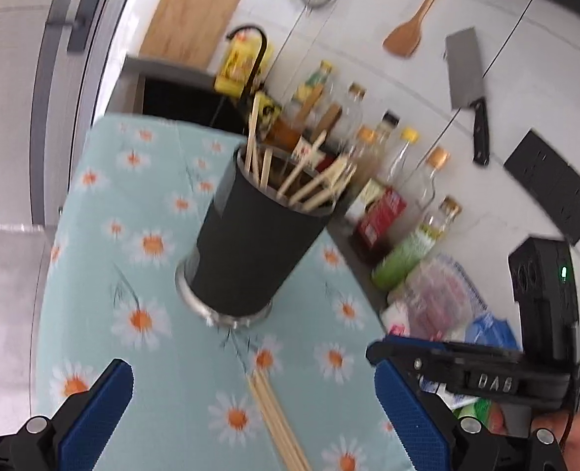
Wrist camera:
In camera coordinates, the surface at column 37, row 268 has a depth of 1016 millimeters.
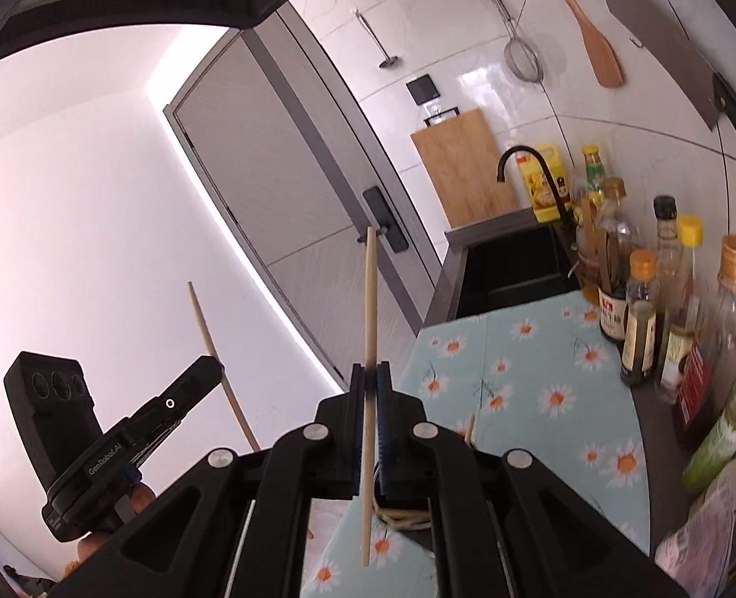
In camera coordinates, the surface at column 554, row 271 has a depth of 896 millimeters.
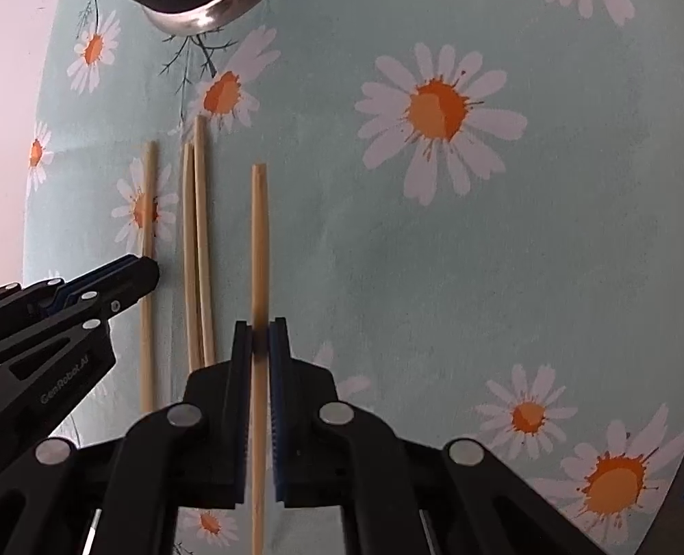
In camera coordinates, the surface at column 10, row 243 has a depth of 1079 millimeters.
